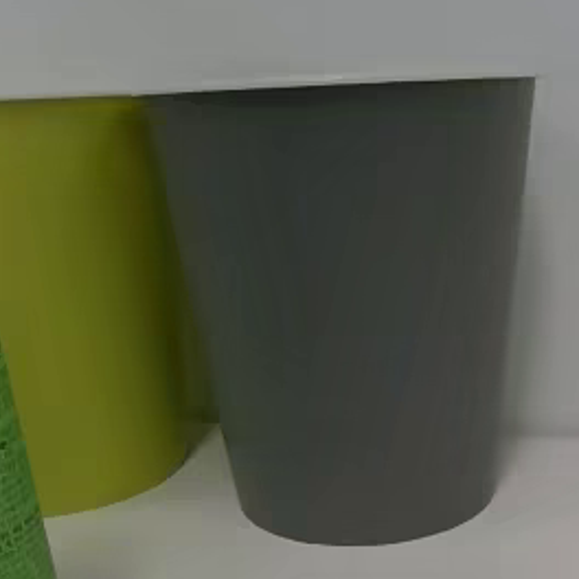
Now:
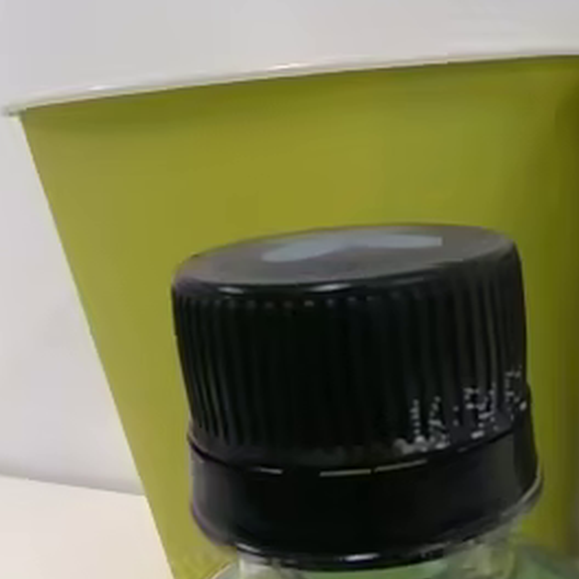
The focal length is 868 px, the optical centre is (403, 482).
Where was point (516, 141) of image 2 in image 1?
[82, 143]
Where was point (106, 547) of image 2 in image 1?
out of view
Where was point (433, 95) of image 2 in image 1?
[26, 118]
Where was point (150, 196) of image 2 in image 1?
out of view
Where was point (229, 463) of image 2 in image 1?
out of view
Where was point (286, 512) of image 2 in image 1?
out of view
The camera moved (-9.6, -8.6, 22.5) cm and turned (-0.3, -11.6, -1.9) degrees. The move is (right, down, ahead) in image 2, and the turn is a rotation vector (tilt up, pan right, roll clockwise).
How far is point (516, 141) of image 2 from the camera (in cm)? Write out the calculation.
Same point in image 1: (82, 143)
Lens distortion: small
Without the rotation = (82, 143) rotated by (0.3, 11.6, 1.9) degrees = (280, 148)
Parallax in x = 280 - 516 = -236 px
Pixels from centre = 280 - 403 = -123 px
Depth = (focal length · move right - pixels from centre · move ahead) / parallax = (868 · (-9.6) - (-123) · 22.5) / (-236) = (-8332.8 - (-2767.5)) / (-236) = -5565.3 / (-236) = 23.6 cm
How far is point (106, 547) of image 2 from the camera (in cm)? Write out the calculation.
Same point in image 1: out of view, so can't triangulate
Estimated depth ≈ 49.7 cm
